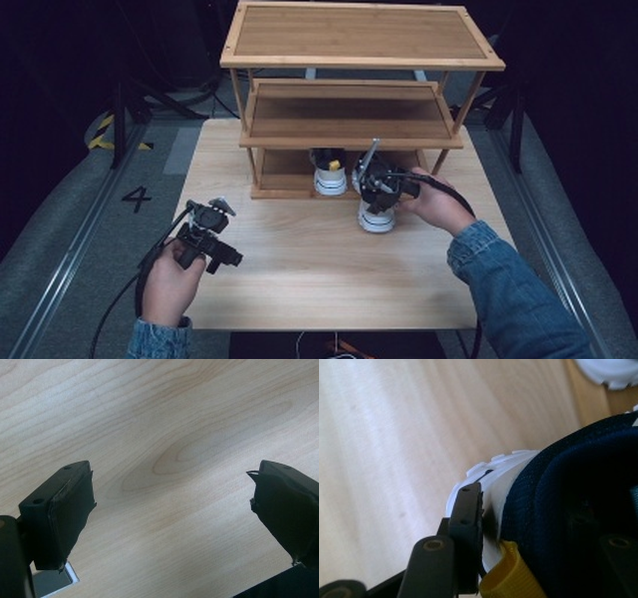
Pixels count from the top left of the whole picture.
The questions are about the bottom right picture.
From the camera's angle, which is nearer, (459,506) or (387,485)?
(459,506)

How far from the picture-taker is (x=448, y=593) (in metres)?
0.05

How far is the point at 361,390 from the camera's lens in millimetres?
178

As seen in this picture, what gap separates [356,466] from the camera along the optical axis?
0.596 ft

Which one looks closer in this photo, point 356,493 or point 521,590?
point 521,590

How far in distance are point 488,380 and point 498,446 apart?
47 mm

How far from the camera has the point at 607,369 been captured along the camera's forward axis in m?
0.15

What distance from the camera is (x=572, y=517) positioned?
2.96 inches

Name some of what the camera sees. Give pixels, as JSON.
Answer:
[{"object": "navy shoe", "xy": [616, 462]}]

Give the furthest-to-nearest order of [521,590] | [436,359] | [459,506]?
[436,359] > [459,506] > [521,590]

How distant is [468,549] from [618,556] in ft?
0.14

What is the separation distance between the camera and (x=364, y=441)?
0.18 m

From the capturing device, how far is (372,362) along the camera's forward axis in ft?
0.58

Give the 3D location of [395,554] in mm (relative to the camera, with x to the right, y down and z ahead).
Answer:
(-61, 57, 186)

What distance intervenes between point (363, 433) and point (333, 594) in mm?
145

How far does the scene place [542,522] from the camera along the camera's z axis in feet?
0.24

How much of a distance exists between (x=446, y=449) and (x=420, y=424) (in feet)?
0.08

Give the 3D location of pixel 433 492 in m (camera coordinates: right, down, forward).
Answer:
(-0.032, 0.010, 0.184)
